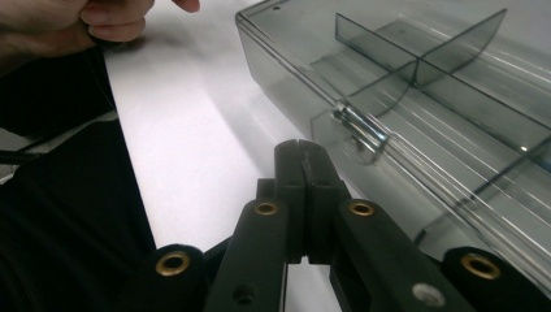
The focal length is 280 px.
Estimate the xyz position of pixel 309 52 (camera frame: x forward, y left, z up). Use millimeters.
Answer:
(177, -22, 65)

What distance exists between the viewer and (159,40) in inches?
9.14

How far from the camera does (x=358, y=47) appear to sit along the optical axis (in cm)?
18.1

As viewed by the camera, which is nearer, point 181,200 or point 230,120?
point 181,200

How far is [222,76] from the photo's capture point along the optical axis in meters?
0.190

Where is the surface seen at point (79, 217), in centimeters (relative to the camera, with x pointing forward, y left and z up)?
(23.1, 16.0, -5.1)

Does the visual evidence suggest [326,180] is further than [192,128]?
No

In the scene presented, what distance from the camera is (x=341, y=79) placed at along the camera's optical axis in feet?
0.551

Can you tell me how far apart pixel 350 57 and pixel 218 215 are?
12.6 cm

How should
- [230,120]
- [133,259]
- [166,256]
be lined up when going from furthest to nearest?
[133,259]
[230,120]
[166,256]

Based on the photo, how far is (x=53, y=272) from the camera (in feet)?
0.652

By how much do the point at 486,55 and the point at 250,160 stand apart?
148 millimetres

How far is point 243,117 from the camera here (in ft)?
0.534

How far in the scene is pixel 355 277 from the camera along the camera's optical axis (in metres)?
0.061

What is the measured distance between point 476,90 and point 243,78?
0.434ft

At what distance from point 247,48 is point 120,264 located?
0.185 metres

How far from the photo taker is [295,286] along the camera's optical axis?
104 millimetres

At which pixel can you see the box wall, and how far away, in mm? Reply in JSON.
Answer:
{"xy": [416, 98], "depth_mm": 149}
